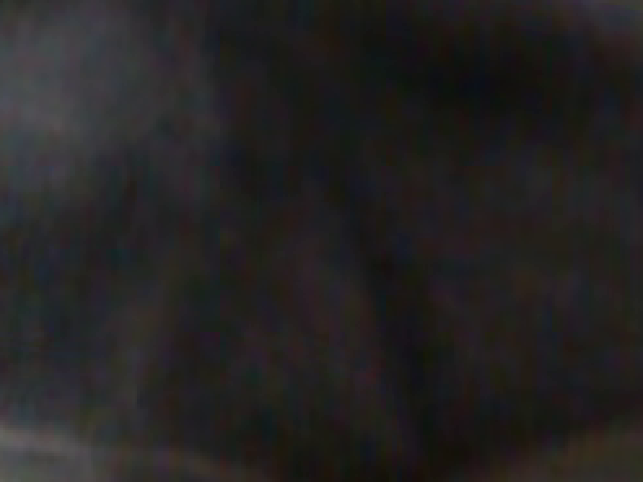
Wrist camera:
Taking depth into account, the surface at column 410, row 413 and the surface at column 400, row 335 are 0.9 centimeters apart.
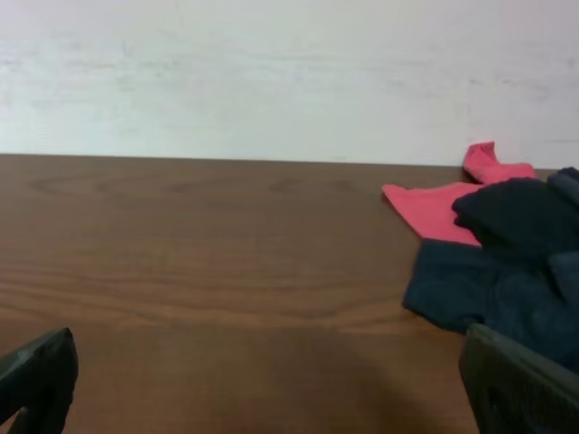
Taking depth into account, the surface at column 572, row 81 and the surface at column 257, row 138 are 44.6 centimeters apart.
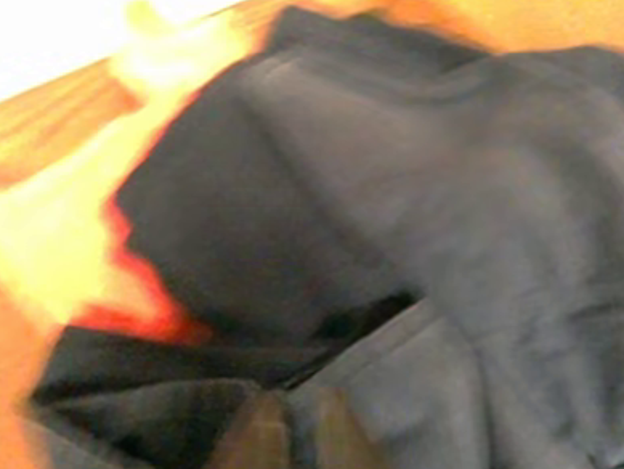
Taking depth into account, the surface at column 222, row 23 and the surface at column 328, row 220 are 22.1 centimeters apart.
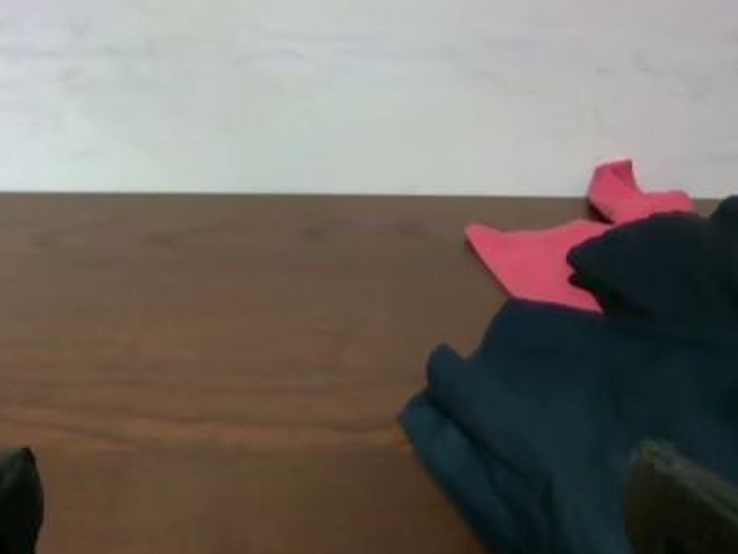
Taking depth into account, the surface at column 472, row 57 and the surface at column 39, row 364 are 44.1 centimeters apart.
